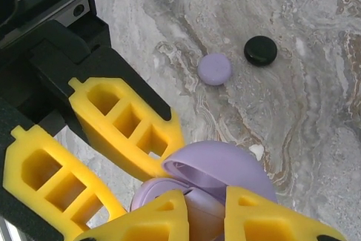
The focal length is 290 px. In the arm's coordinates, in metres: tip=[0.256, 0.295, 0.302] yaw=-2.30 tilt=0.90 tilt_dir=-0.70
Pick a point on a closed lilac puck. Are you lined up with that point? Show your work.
Closed lilac puck: at (214, 69)
Spot straight below the gripper: (206, 205)
Error right in the image ≈ 0.008 m
Error up in the image ≈ 0.211 m
Image right, in the arm's axes = (cos(yaw), sin(yaw)) = (cos(-2.30), sin(-2.30)) = (-0.666, -0.746)
Image up, in the arm's axes = (-sin(yaw), cos(yaw)) = (0.746, -0.666)
Move = error right * image right + error up * image up = 0.008 * (-0.666, -0.746) + 0.211 * (0.746, -0.666) = (0.152, -0.146) m
Target = tip + move = (0.256, 0.295) + (0.152, -0.146) = (0.408, 0.149) m
Length of the move = sqrt(0.152^2 + (-0.146)^2) = 0.211 m
Lined up (within 0.02 m)? 0.211 >= 0.02, so no
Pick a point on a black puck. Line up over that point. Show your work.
Black puck: at (261, 50)
Spot straight below the gripper: (206, 205)
Error right in the image ≈ 0.076 m
Error up in the image ≈ 0.239 m
Image right, in the arm's axes = (cos(yaw), sin(yaw)) = (cos(-2.30), sin(-2.30)) = (-0.666, -0.746)
Image up, in the arm's axes = (-sin(yaw), cos(yaw)) = (0.746, -0.666)
Move = error right * image right + error up * image up = 0.076 * (-0.666, -0.746) + 0.239 * (0.746, -0.666) = (0.128, -0.216) m
Target = tip + move = (0.256, 0.295) + (0.128, -0.216) = (0.384, 0.079) m
Length of the move = sqrt(0.128^2 + (-0.216)^2) = 0.251 m
Lined up to begin with (within 0.02 m)? 0.251 >= 0.02, so no
